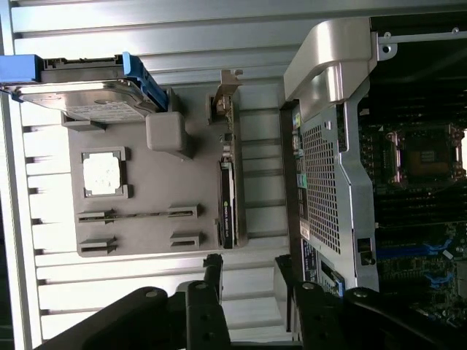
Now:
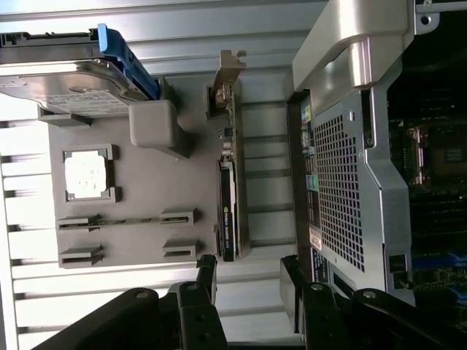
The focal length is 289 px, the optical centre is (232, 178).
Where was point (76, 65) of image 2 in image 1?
[103, 84]
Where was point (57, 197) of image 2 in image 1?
[76, 193]
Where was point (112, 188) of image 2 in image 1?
[125, 186]
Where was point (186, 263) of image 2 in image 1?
[191, 253]
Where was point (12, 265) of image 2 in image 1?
[35, 254]
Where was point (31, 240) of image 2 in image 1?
[52, 232]
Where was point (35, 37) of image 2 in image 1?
[71, 62]
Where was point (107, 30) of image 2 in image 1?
[130, 56]
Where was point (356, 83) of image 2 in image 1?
[331, 99]
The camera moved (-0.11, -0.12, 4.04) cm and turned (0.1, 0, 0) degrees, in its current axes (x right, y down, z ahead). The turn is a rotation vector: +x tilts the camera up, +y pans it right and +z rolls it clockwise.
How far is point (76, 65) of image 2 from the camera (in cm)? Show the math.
Same point in image 1: (103, 84)
Lens distortion: small
Corrected for the turn = (103, 84) rotated by (-0.1, 0, 0) degrees = (103, 85)
Disparity in x = 103 - 76 = 27 px
Pixels from centre = 103 - 232 = -129 px
Depth = (focal length * move right - pixels from centre * move ahead) / disparity = (289 * (-0.11) - (-129) * 4.04) / 27 = (-31.79 - (-521.16)) / 27 = 489.37 / 27 = 18.1 cm
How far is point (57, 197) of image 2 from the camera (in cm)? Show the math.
Same point in image 1: (76, 193)
Lens distortion: small
Corrected for the turn = (76, 193) rotated by (-0.1, 0, 0) degrees = (76, 194)
Disparity in x = 76 - 57 = 19 px
Pixels from centre = 76 - 232 = -156 px
Depth = (focal length * move right - pixels from centre * move ahead) / disparity = (289 * (-0.11) - (-156) * 4.04) / 19 = (-31.79 - (-630.24)) / 19 = 598.45 / 19 = 31.5 cm
